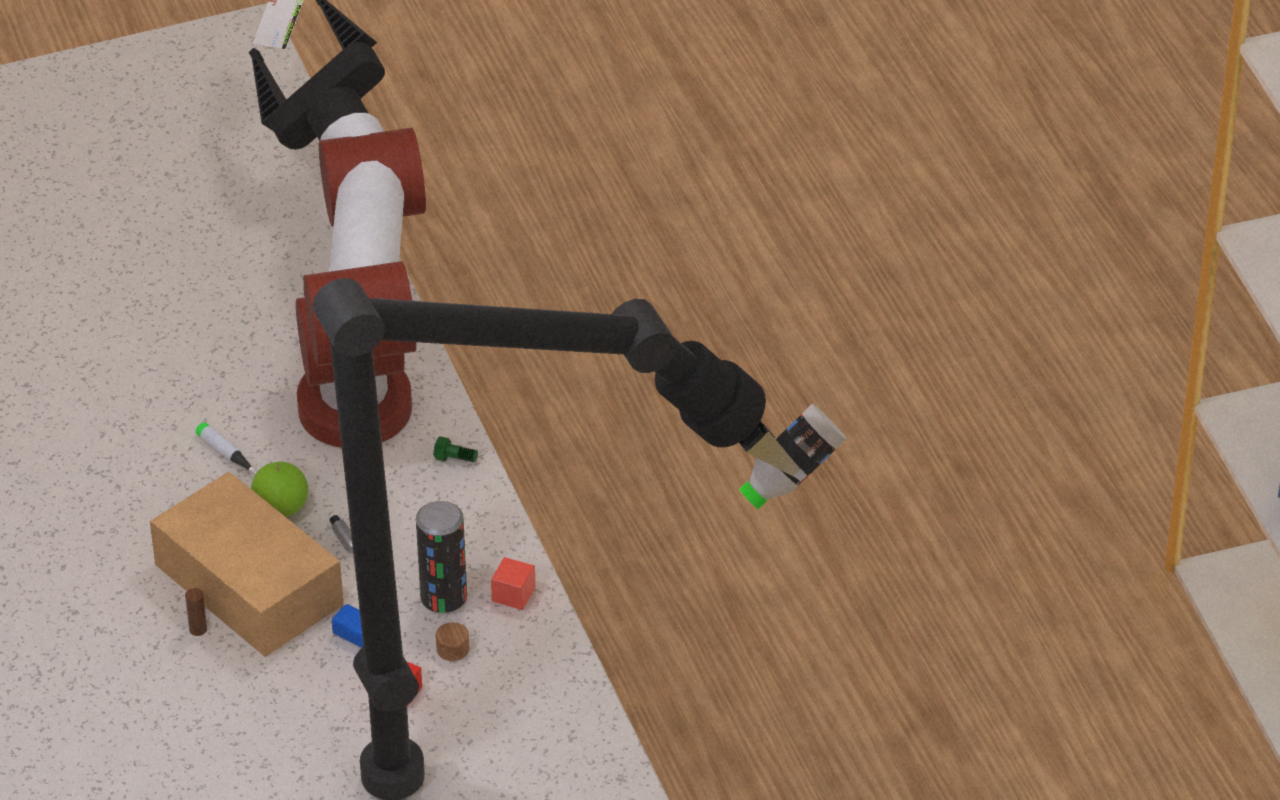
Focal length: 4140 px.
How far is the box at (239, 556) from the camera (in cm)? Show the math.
True span ≈ 21.1 cm
Edges: (177, 504), (317, 621)
Span in the image = √((317 - 177)² + (621 - 504)²) = 182 px
Depth = focal length × true span / span in the image = 4140 × 21.1 / 182 = 480.0 cm
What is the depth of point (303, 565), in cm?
460.5
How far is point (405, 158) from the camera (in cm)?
485.3
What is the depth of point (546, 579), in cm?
468.9
